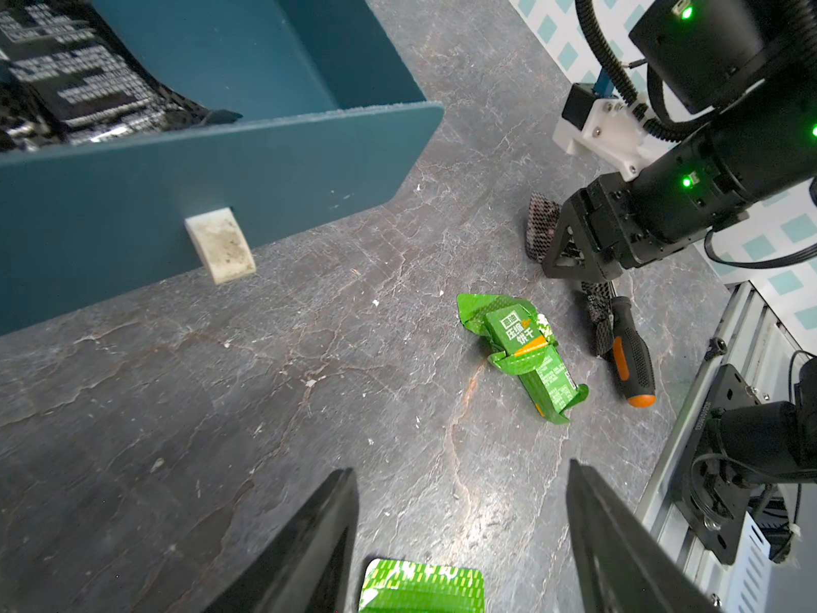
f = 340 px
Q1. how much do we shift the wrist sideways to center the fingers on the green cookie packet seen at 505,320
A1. That's 36 millimeters to the right.

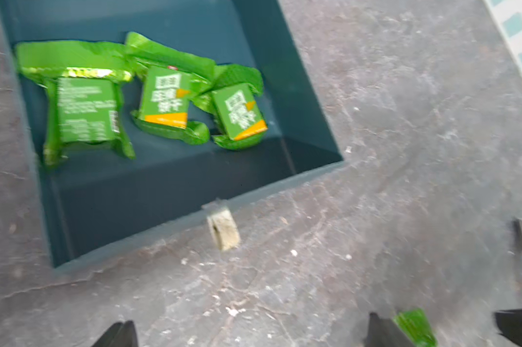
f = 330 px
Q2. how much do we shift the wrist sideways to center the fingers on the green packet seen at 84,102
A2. That's 107 millimeters to the left.

